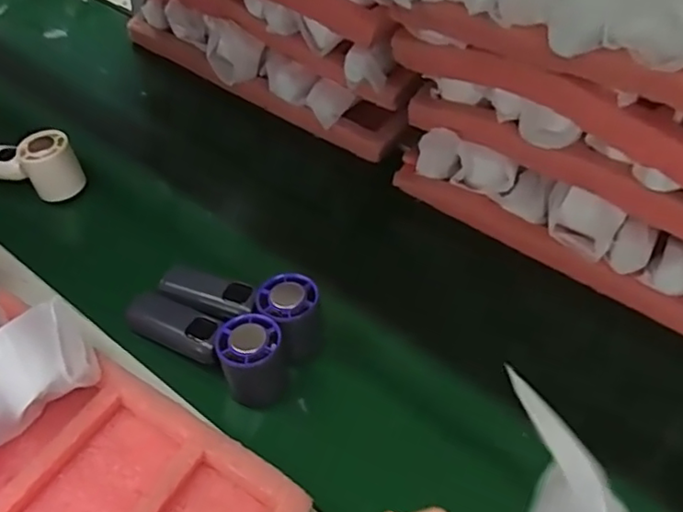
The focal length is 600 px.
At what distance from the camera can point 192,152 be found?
0.85 meters

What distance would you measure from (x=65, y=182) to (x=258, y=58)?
29.3 centimetres

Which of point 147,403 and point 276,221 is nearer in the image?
point 147,403

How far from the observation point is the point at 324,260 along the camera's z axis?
81.6cm

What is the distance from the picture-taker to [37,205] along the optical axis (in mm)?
656

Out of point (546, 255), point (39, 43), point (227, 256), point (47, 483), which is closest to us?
point (47, 483)

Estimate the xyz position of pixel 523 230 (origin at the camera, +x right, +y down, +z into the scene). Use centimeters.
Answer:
(18.4, -2.5, 63.9)

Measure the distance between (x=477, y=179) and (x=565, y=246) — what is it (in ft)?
0.38

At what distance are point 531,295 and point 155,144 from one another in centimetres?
60.0

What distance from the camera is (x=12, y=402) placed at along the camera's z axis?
0.40 m

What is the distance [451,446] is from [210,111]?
0.53m

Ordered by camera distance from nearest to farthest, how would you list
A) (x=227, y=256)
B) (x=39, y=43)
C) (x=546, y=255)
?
(x=546, y=255)
(x=227, y=256)
(x=39, y=43)

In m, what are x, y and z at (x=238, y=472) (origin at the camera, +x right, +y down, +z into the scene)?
(-0.075, 0.158, 0.427)

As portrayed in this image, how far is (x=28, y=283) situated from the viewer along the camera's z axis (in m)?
0.59

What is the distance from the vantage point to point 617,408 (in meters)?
0.73

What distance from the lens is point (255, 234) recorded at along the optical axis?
834 millimetres

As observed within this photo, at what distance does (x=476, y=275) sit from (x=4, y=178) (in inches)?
22.23

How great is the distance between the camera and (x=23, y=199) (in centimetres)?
65.8

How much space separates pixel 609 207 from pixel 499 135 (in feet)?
0.40

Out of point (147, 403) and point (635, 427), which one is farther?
point (635, 427)

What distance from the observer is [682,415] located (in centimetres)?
70.2

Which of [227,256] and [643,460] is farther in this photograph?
[227,256]

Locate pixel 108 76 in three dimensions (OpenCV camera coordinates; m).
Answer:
(-0.334, -0.256, 0.851)
